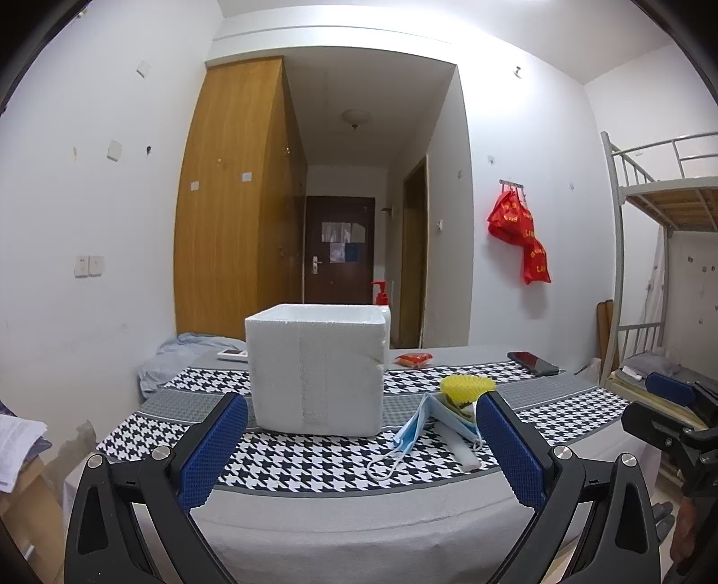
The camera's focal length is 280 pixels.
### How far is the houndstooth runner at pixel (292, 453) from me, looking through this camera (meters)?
approximately 0.31 m

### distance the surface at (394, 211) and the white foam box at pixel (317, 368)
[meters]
approximately 3.40 m

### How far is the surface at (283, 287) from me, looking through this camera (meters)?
approximately 2.39 m

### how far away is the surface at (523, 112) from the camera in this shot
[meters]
approximately 1.40 m

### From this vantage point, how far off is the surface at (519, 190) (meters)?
approximately 1.49 m

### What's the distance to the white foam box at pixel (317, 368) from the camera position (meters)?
approximately 0.33 m

